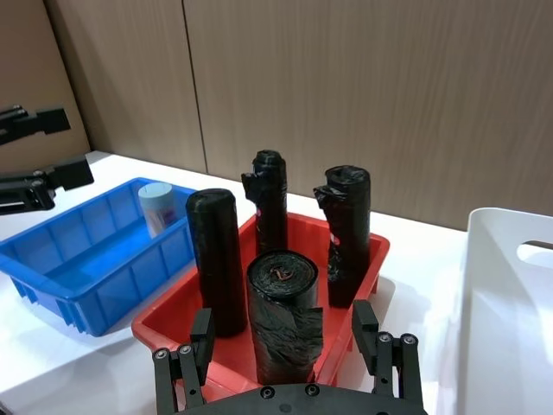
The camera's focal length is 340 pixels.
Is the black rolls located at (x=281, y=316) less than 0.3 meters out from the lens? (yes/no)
yes

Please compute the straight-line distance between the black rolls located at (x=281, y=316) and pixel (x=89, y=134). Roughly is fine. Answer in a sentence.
The 3D distance between the black rolls located at (x=281, y=316) and pixel (x=89, y=134) comes to 88 centimeters.

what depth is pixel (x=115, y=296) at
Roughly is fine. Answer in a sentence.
The distance from the camera to pixel (x=115, y=296) is 38 centimeters.

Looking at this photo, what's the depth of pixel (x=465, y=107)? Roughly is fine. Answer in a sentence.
Pixel (x=465, y=107) sits 45 centimeters from the camera.

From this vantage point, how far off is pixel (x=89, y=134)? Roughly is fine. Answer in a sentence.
The distance between the lens and pixel (x=89, y=134) is 88 centimeters.

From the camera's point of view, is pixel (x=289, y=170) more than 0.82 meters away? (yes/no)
no

